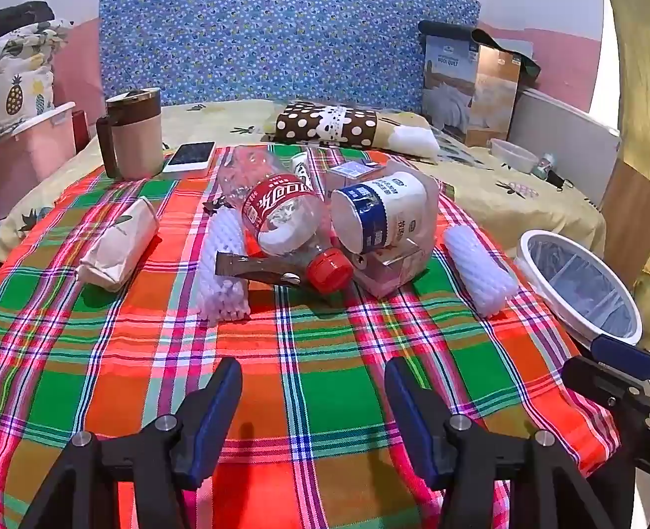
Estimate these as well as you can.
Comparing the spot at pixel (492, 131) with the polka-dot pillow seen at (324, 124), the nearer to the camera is the polka-dot pillow seen at (324, 124).
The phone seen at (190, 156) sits 43.3 cm from the camera.
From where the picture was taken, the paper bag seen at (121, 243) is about 20.6 cm away.
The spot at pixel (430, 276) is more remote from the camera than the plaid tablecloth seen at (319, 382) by 9.9 cm.
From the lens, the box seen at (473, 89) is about 102.9 cm away.
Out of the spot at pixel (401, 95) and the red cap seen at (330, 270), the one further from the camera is the spot at pixel (401, 95).
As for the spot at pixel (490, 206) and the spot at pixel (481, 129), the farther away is the spot at pixel (481, 129).
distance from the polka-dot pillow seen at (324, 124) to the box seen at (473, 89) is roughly 75.8 cm
